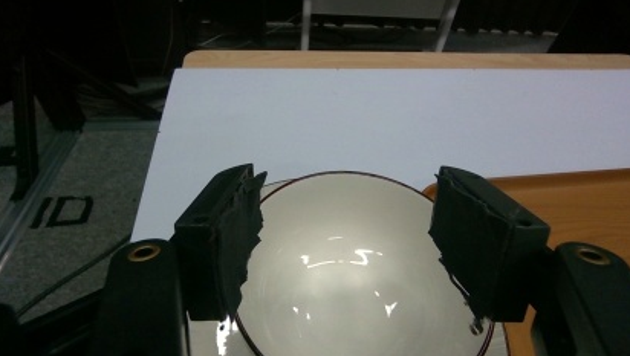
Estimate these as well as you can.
(1) Where in the image can you see a bowl?
Solution: (x=350, y=277)
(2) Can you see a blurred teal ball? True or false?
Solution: False.
